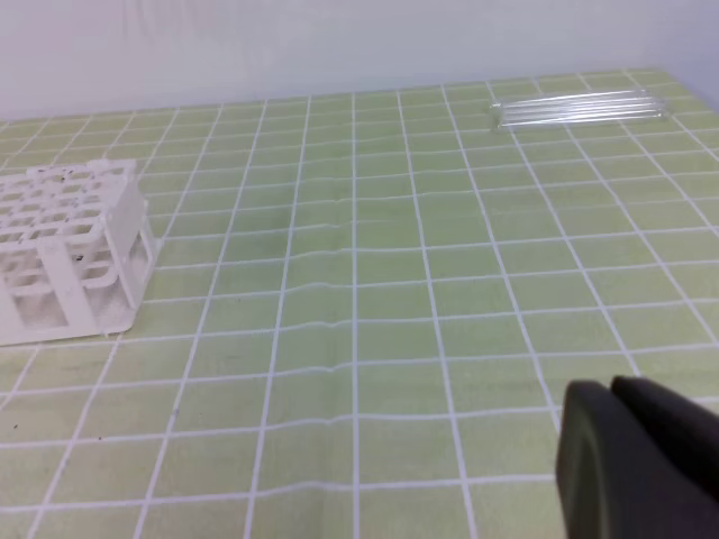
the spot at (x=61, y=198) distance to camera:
425 millimeters
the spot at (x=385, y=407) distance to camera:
337 millimeters
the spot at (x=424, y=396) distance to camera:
340 millimeters
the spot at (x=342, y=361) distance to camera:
368 millimeters
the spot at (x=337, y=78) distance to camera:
717 millimeters
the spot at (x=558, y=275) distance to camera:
417 millimeters
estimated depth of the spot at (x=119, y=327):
407 millimeters
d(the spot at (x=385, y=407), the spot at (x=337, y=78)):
473 millimeters
